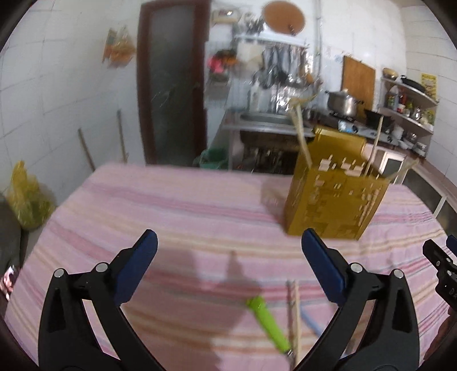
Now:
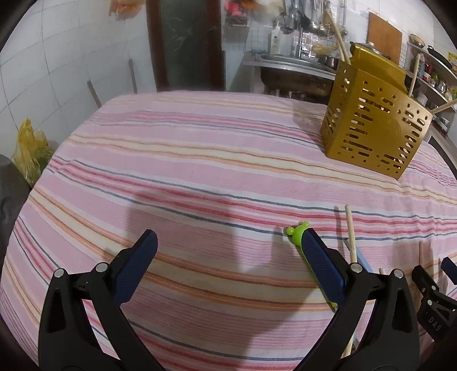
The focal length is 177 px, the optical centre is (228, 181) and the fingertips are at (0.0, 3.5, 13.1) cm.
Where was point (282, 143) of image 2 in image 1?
[247, 228]
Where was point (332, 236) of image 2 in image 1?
[282, 304]
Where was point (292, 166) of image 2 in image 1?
[254, 249]
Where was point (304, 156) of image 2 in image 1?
[265, 239]
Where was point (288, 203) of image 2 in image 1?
[248, 280]
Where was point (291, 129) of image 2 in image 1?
[256, 212]
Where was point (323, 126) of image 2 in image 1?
[286, 205]
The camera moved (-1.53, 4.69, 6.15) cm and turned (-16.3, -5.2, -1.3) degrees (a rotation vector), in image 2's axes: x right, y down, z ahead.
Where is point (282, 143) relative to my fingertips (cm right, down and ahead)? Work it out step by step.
In image 1: (247, 228)
Lens distortion: too large to triangulate
Estimated depth ~ 22.7 cm
Right of the camera ~ 7.3 cm
Down from the camera ~ -5.2 cm
Offset = (right, down, depth) - fingertips = (7.3, -5.2, 22.7) - (0.0, 3.5, 13.1) = (7.3, -8.7, 9.6) cm
Is that point where the fingertips would close? no
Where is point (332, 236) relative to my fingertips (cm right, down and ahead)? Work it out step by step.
In image 1: (282, 304)
Lens distortion: too large to triangulate
Estimated depth ~ 13.7 cm
Right of the camera ~ 9.6 cm
Down from the camera ~ 5.1 cm
Offset = (right, down, depth) - fingertips = (9.6, 5.1, 13.7) - (0.0, 3.5, 13.1) = (9.6, 1.6, 0.6) cm
Is that point where the fingertips would close? no
